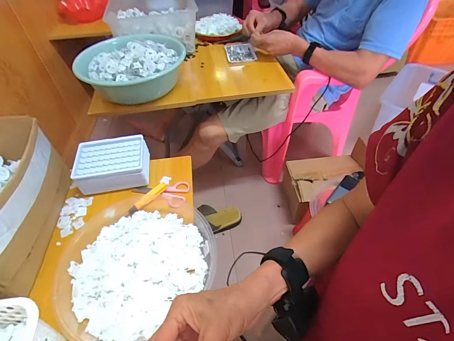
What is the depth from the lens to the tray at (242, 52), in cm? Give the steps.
Edges: (226, 54), (255, 51)
Actual size across the line of sight ≈ 10.7 cm
Size in the image = √((255 − 226)² + (54 − 51)²) = 29 px
Focal length ≈ 260 px
Distance from the camera = focal length × actual size / size in the image = 260 × 10.7 / 29 = 95.9 cm
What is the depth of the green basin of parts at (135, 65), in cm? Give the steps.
Edges: (72, 69), (179, 69)
Actual size across the line of sight ≈ 31.3 cm
Size in the image = 179 − 72 = 107 px
Distance from the camera = focal length × actual size / size in the image = 260 × 31.3 / 107 = 76.1 cm
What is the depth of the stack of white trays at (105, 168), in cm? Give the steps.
Edges: (71, 170), (150, 159)
Actual size across the line of sight ≈ 16.5 cm
Size in the image = √((150 − 71)² + (170 − 159)²) = 80 px
Distance from the camera = focal length × actual size / size in the image = 260 × 16.5 / 80 = 53.6 cm
